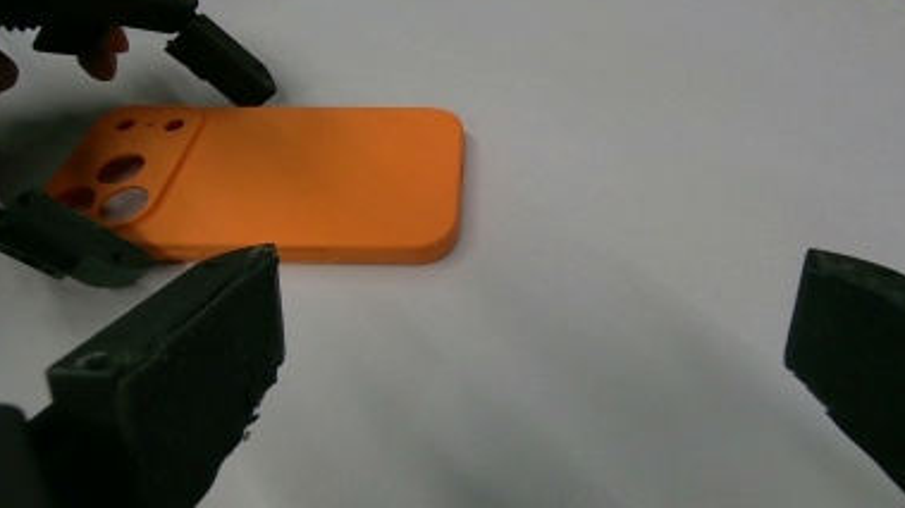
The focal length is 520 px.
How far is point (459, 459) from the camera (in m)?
0.141
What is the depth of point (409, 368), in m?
0.158
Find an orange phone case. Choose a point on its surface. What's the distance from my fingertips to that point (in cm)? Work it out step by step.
Where the fingertips would meet: pixel (523, 252), depth: about 11.2 cm
Orange phone case: pixel (206, 180), depth: about 19.3 cm
Ahead = object depth - fingertip depth = 19.3 - 11.2 = 8.1 cm
Right of the fingertips: about -11.2 cm
Down from the fingertips: about -2.2 cm
Total distance = sqrt(ahead^2 + right^2 + down^2) = sqrt(8.1^2 + (-11.2)^2 + (-2.2)^2) = 14.0 cm
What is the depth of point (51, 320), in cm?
17.0
